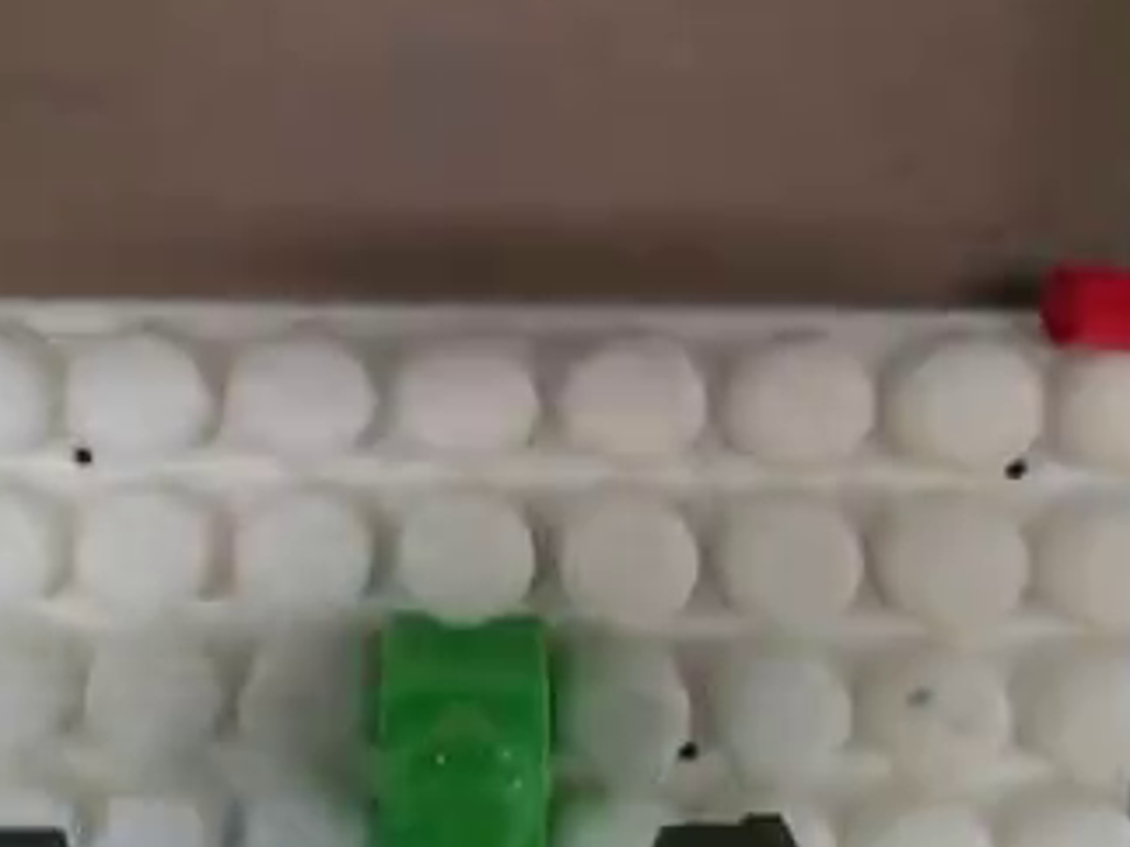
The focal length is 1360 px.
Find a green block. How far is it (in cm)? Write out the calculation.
Location: (463, 701)
Endpoints: (379, 822), (547, 822)
Apparent size = 547 - 379 = 168 px
True size ~ 2.9 cm
Depth = focal length * true size / apparent size = 1360 * 2.9 / 168 = 23.5 cm
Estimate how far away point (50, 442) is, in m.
0.271
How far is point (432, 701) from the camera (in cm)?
24.2
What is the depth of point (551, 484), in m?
0.267
